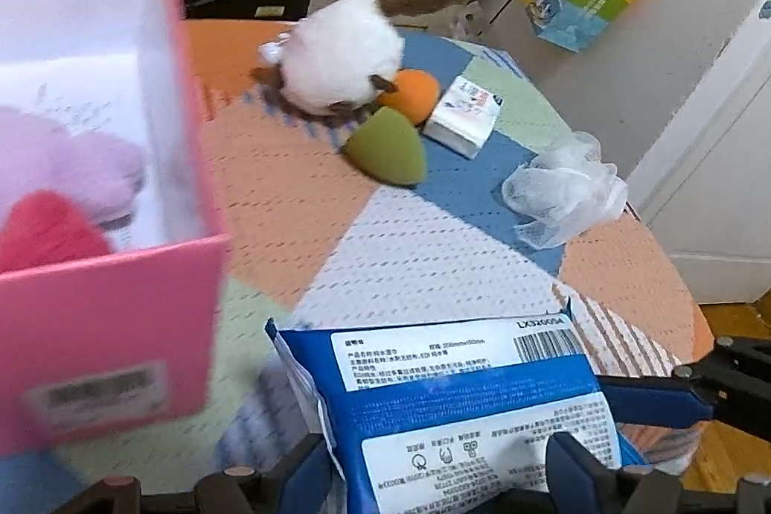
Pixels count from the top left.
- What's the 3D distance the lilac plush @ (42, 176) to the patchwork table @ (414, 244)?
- 20.5cm.
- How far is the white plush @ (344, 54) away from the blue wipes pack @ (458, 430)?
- 25.1cm.
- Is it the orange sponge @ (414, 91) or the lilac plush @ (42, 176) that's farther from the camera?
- The orange sponge.
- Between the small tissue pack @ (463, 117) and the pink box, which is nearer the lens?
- The pink box.
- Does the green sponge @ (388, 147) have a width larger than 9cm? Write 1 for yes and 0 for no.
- 0
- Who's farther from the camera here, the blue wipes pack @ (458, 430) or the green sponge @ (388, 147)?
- The green sponge.
